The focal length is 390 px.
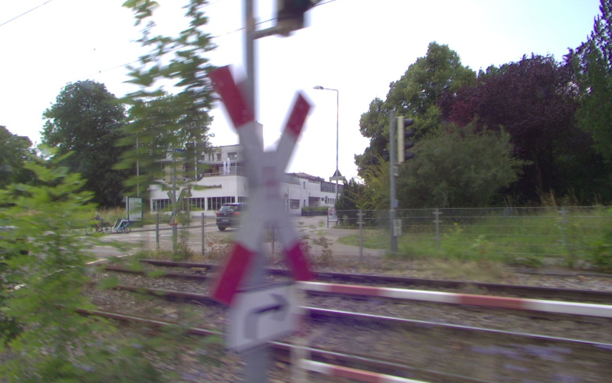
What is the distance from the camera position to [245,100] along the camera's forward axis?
2046 millimetres

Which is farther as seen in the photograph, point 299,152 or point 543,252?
point 543,252

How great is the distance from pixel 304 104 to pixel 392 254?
26.6ft

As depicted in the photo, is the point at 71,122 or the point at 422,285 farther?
the point at 71,122

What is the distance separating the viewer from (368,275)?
28.8 ft

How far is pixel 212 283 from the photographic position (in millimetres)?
8135

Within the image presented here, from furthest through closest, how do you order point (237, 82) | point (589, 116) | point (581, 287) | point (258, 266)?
1. point (589, 116)
2. point (258, 266)
3. point (581, 287)
4. point (237, 82)

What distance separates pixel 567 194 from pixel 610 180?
2.07 metres

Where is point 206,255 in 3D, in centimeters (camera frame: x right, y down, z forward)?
(-306, 190, 1197)

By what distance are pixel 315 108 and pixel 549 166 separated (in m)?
23.4

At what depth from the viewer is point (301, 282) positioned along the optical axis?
846 cm

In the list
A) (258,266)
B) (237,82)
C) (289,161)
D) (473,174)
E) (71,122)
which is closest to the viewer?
(237,82)

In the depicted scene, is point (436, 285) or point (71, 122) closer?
point (436, 285)

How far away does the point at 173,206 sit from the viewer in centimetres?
292

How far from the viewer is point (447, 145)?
1400cm

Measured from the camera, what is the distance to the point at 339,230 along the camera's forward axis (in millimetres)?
22139

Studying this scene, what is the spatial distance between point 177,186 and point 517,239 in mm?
11916

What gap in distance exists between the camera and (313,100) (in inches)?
98.5

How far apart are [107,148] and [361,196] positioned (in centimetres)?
3935

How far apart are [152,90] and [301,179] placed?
76.2 meters

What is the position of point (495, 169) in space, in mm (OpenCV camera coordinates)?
(6336, -681, 13598)

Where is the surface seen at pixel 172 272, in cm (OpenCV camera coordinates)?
(-347, 201, 1001)

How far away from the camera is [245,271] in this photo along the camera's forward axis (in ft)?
31.5
